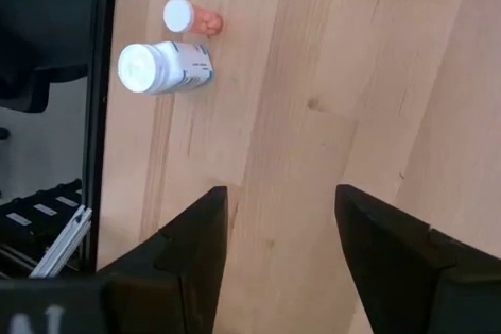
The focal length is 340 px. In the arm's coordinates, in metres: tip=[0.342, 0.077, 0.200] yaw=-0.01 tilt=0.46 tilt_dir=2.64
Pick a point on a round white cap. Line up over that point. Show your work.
Round white cap: at (137, 64)
Where the gripper would land: (360, 137)
Error right in the picture ≈ -0.166 m
Error up in the picture ≈ 0.060 m
Picture right, in the arm's axes = (cos(yaw), sin(yaw)) = (cos(-0.01), sin(-0.01)) = (1.000, -0.010)
Picture up, in the arm's axes = (-sin(yaw), cos(yaw)) = (0.010, 1.000)
Move = error right × picture right + error up × picture up = -0.166 × (1.000, -0.010) + 0.060 × (0.010, 1.000) = (-0.165, 0.062) m
Target = tip + move = (0.342, 0.077) + (-0.165, 0.062) = (0.177, 0.139) m
Distance to move = √((-0.165)² + 0.062²) = 0.176 m
Lined up already (within 0.02 m)? 0.176 ≥ 0.02, so no
